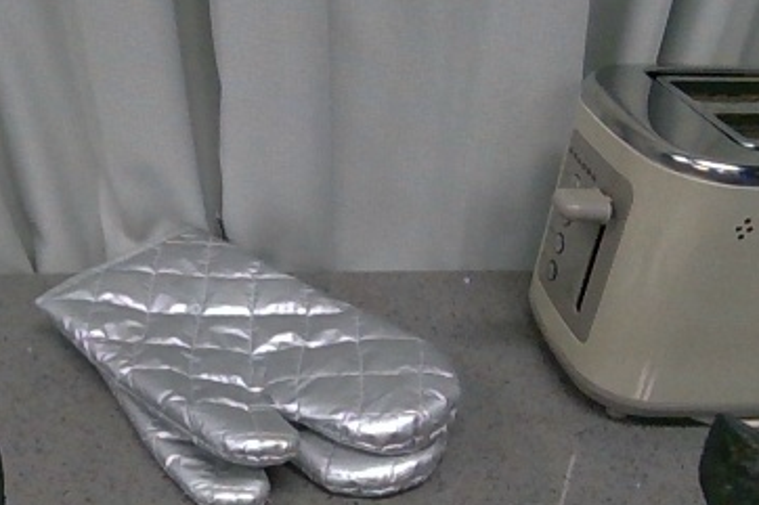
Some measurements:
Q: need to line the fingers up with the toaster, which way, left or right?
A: right
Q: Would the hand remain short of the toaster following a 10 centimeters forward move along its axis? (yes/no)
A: yes
